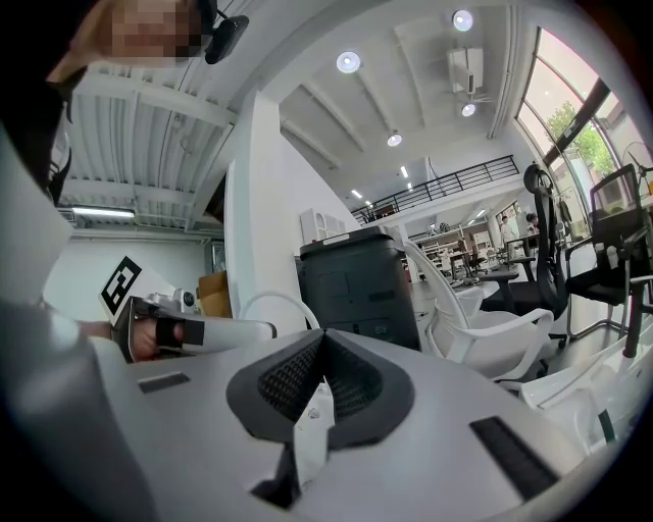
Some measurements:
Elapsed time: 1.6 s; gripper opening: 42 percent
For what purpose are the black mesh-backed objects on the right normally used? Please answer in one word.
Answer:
Sitting
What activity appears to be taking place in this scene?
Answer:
Handling a hand-held gripper device
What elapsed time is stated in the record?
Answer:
The stated elapsed time is 1.6 s.
does the camera sit more than 0.5m from the black cabinet at (357,285)
Answer:
Yes.
Can you measure pixel (362,195) to pixel (312,174)?
Answer:
Approximately 3.64m.
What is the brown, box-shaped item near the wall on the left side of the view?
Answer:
A cardboard box
How far is pixel (200,229) located from the black cabinet at (357,285)?
Answer:
Approximately 3.84m.
